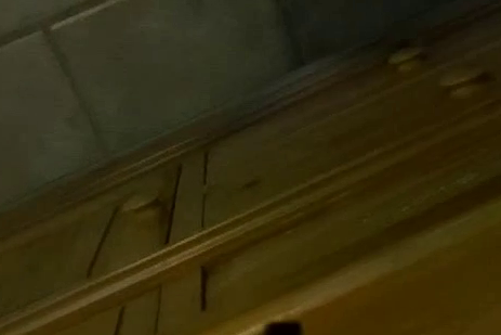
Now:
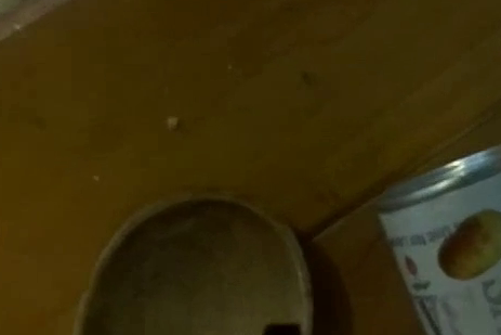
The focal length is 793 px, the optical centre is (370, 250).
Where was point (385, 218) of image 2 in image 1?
out of view
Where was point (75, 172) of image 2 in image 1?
out of view
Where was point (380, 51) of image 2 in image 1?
out of view
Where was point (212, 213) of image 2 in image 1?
out of view
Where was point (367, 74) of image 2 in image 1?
out of view
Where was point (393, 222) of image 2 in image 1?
out of view
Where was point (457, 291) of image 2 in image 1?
out of view
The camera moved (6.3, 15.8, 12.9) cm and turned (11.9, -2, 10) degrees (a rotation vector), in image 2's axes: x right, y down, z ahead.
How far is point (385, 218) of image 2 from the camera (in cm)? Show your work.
Match in image 1: out of view, so can't triangulate
Estimated depth ≈ 18.1 cm
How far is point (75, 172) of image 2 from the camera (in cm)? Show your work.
Match in image 1: out of view, so can't triangulate
Estimated depth ≈ 18.9 cm
